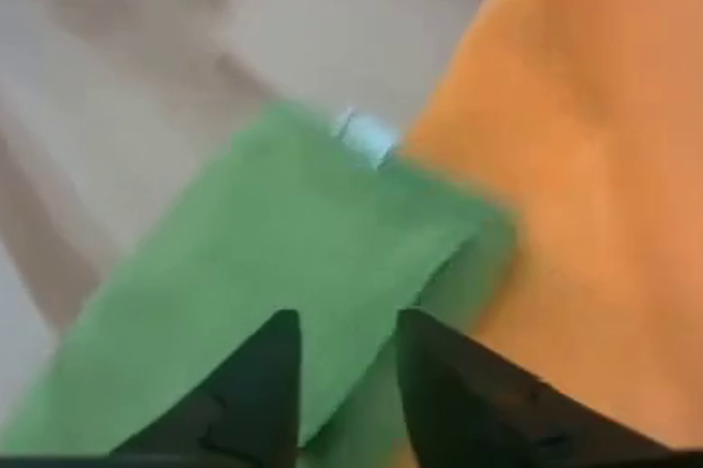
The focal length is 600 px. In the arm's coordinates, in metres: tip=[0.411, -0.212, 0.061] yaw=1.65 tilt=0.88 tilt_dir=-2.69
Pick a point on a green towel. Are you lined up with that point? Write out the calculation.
Green towel: pixel (254, 244)
Spot straight below the gripper: (428, 391)
Gap right in the picture ≈ -0.040 m
Gap up in the picture ≈ 0.040 m
Picture right, in the arm's axes = (cos(yaw), sin(yaw)) = (cos(1.65), sin(1.65)) = (-0.079, 0.997)
Picture up, in the arm's axes = (-sin(yaw), cos(yaw)) = (-0.997, -0.079)
Move = gap right * picture right + gap up * picture up = -0.040 * (-0.079, 0.997) + 0.040 * (-0.997, -0.079) = (-0.037, -0.043) m
Goal = tip + move = (0.411, -0.212) + (-0.037, -0.043) = (0.374, -0.255) m
Length of the move = sqrt((-0.037)^2 + (-0.043)^2) = 0.057 m
Lined up (within 0.02 m)? 0.057 >= 0.02, so no
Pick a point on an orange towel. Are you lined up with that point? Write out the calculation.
Orange towel: pixel (654, 117)
Spot straight below the gripper: (428, 391)
Gap right in the picture ≈ 0.068 m
Gap up in the picture ≈ 0.058 m
Picture right, in the arm's axes = (cos(yaw), sin(yaw)) = (cos(1.65), sin(1.65)) = (-0.079, 0.997)
Picture up, in the arm's axes = (-sin(yaw), cos(yaw)) = (-0.997, -0.079)
Move = gap right * picture right + gap up * picture up = 0.068 * (-0.079, 0.997) + 0.058 * (-0.997, -0.079) = (-0.063, 0.063) m
Goal = tip + move = (0.411, -0.212) + (-0.063, 0.063) = (0.348, -0.149) m
Length of the move = sqrt((-0.063)^2 + 0.063^2) = 0.089 m
Lined up (within 0.02 m)? 0.089 >= 0.02, so no
